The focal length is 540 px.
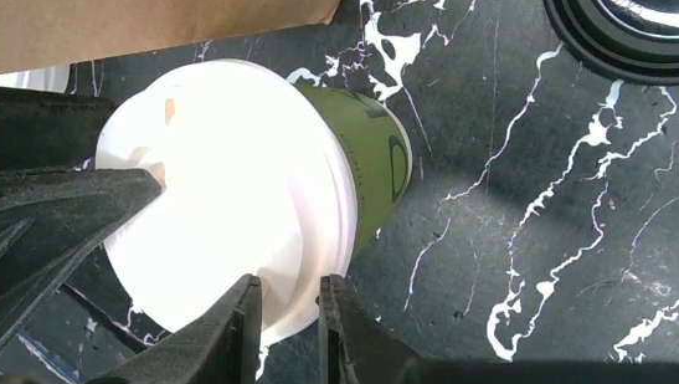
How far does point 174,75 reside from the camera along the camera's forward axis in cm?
15.2

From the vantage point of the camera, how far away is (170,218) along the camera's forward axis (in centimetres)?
16.0

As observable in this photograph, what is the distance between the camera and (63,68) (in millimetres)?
326

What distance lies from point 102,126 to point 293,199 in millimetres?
69

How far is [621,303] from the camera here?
0.228 m

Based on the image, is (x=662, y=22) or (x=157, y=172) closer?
(x=157, y=172)

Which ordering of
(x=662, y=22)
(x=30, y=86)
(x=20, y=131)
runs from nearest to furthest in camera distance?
1. (x=20, y=131)
2. (x=662, y=22)
3. (x=30, y=86)

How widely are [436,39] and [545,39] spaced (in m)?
0.044

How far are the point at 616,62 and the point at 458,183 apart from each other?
0.078m

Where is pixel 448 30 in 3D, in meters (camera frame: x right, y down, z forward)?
(0.046, -0.068, 0.234)

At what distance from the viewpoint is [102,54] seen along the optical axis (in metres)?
0.130

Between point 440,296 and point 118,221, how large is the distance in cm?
16.1

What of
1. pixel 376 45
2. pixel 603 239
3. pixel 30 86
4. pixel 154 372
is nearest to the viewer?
pixel 154 372

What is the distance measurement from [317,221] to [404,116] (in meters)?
0.118

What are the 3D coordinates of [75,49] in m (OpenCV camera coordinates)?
(-0.061, -0.033, 0.122)

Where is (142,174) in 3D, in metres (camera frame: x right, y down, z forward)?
(-0.056, -0.005, 0.151)

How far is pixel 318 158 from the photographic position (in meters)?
0.147

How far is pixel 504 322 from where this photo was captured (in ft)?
0.823

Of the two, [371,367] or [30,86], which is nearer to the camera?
[371,367]

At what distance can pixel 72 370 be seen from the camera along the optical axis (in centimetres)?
40.2

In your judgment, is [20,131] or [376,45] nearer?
[20,131]

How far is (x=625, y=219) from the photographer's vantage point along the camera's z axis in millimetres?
221

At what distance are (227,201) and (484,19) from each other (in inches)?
5.50
